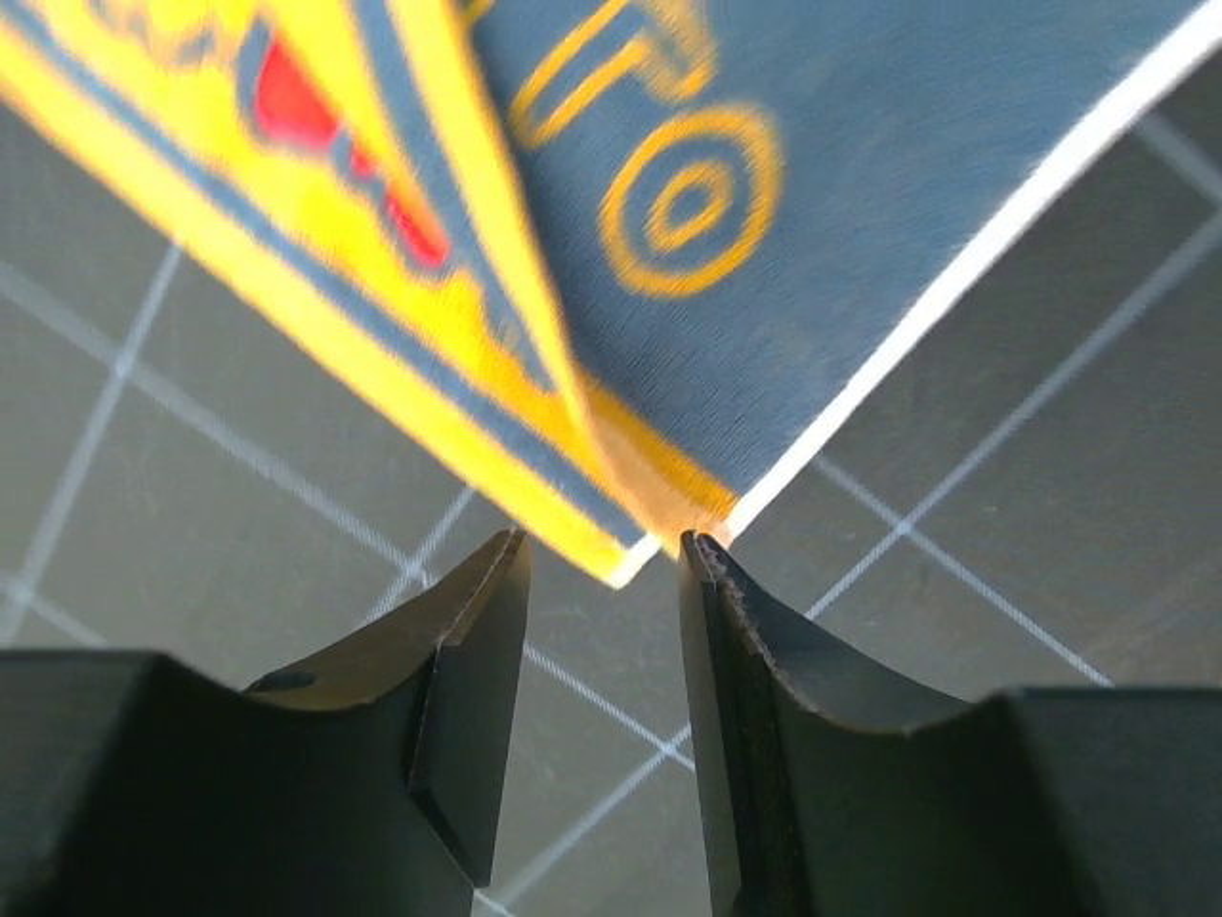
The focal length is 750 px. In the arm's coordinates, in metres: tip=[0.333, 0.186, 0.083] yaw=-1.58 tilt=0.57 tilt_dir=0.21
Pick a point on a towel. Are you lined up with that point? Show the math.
Towel: pixel (617, 247)
Going straight down, the gripper lands at: (629, 467)
Error right in the picture ≈ -0.005 m
Error up in the picture ≈ 0.055 m
Picture right, in the arm's axes = (cos(yaw), sin(yaw)) = (cos(-1.58), sin(-1.58)) = (-0.009, -1.000)
Picture up, in the arm's axes = (-sin(yaw), cos(yaw)) = (1.000, -0.009)
Move = error right * picture right + error up * picture up = -0.005 * (-0.009, -1.000) + 0.055 * (1.000, -0.009) = (0.055, 0.005) m
Target = tip + move = (0.333, 0.186) + (0.055, 0.005) = (0.388, 0.191) m
Length of the move = sqrt(0.055^2 + 0.005^2) = 0.055 m
Lined up (within 0.02 m)? 0.055 >= 0.02, so no
